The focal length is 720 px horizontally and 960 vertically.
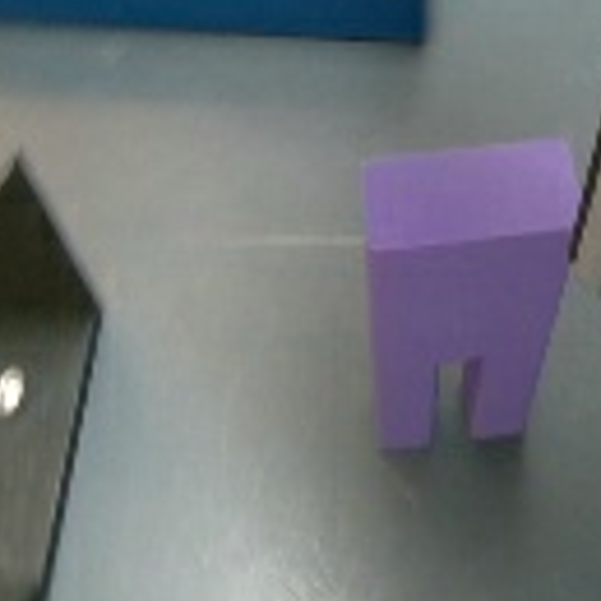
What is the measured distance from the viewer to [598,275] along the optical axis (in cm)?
12.9

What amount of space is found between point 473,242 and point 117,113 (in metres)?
0.20

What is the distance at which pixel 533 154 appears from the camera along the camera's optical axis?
6.79 inches

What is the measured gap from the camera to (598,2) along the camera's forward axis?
318 mm

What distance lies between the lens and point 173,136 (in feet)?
1.04

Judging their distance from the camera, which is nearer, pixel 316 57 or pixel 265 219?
pixel 265 219

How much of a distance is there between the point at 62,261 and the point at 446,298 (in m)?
0.14

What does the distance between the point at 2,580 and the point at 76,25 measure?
191 mm

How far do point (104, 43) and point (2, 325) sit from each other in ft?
0.37

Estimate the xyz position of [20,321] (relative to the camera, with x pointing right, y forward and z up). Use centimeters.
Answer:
(-10.2, 28.2, -0.5)

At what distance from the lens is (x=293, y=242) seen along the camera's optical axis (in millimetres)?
290

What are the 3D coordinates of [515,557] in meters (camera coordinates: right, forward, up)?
(0.070, 0.236, -0.063)

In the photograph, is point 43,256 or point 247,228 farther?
point 247,228

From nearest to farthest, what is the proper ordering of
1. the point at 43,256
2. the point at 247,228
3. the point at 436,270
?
the point at 436,270, the point at 43,256, the point at 247,228

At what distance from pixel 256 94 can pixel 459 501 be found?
159mm

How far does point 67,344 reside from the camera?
27.7 cm

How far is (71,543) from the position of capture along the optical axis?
0.844 feet

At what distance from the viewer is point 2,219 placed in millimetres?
238

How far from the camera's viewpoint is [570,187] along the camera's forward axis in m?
0.17

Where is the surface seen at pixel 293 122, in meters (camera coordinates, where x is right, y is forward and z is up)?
(-0.003, 0.312, 0.058)

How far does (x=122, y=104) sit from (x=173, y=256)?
6.8 centimetres

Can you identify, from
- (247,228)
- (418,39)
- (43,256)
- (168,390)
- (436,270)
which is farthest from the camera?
(418,39)

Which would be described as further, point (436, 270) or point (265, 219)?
point (265, 219)
